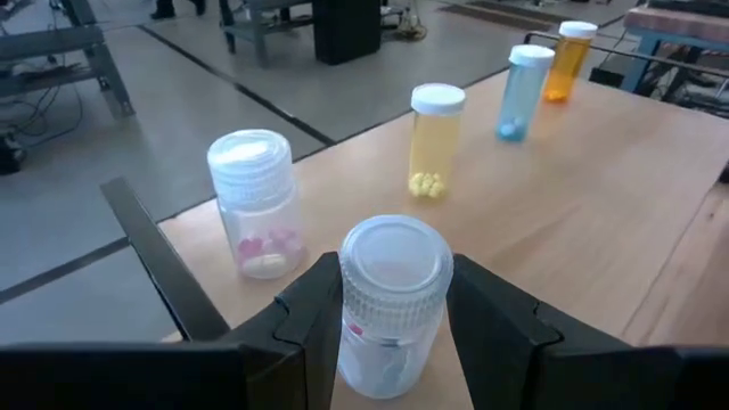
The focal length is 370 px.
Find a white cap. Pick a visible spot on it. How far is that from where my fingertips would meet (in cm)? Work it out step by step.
Where the fingertips would meet: pixel (401, 272), depth: about 11.0 cm
White cap: pixel (439, 98), depth: about 18.1 cm
Forward = object depth - fingertip depth = 18.1 - 11.0 = 7.1 cm
Right of the fingertips: about 2.5 cm
Down from the fingertips: about -7.3 cm
Total distance = sqrt(forward^2 + right^2 + down^2) = sqrt(7.1^2 + 2.5^2 + (-7.3)^2) = 10.5 cm
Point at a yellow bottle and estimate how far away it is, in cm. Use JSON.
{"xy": [578, 32], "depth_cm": 28.8}
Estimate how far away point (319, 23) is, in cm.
309.6
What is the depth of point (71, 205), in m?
1.70
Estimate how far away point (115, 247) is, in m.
1.49
